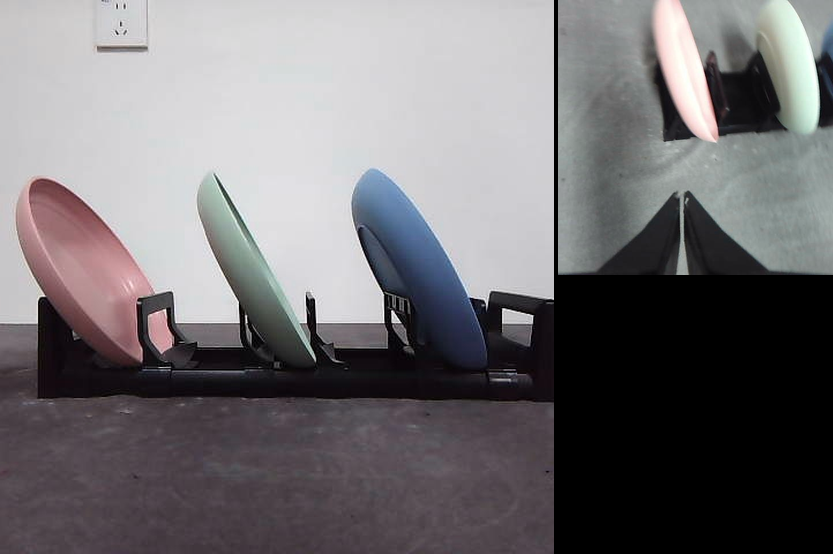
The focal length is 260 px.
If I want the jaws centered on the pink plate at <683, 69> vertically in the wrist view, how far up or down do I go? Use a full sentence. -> The TCP, moving up or down in the tool frame to center on the pink plate at <683, 69>, needs to go 4 cm up.
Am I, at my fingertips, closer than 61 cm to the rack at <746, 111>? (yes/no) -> Yes.
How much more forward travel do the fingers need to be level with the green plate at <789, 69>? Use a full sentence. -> Counting only the direction the gripper points, the green plate at <789, 69> is ahead of the jaw tips by 21 cm.
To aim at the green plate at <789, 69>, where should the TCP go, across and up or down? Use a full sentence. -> For the TCP to aim directly at the green plate at <789, 69>, the required in-plane correction is 12 cm right and 4 cm up.
